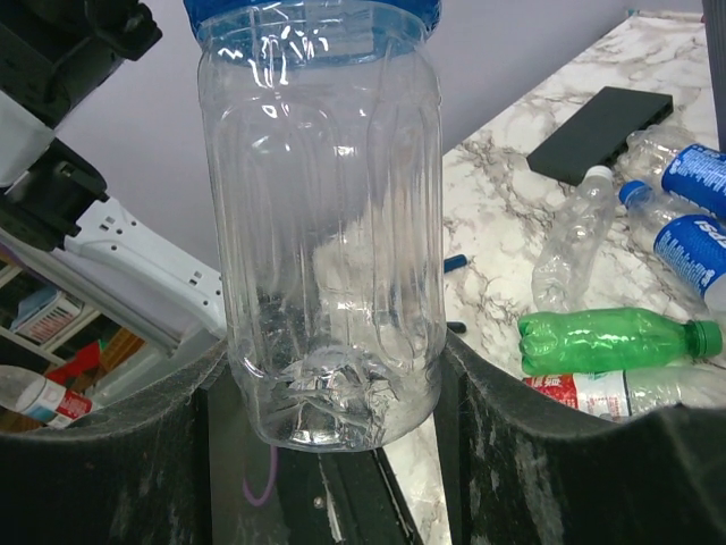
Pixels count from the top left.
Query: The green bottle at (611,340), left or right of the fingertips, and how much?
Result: Right by 21.8 centimetres
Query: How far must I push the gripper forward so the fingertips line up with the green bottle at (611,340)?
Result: 12.1 centimetres
